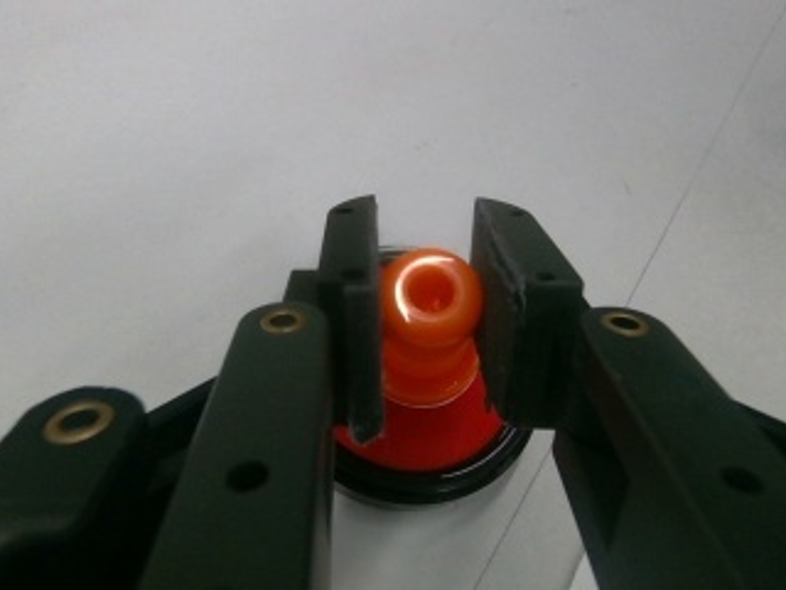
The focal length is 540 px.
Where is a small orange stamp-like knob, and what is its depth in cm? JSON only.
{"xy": [428, 281], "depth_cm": 10.1}
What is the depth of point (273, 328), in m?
0.07
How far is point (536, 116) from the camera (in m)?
0.21
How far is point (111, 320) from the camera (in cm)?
13.8
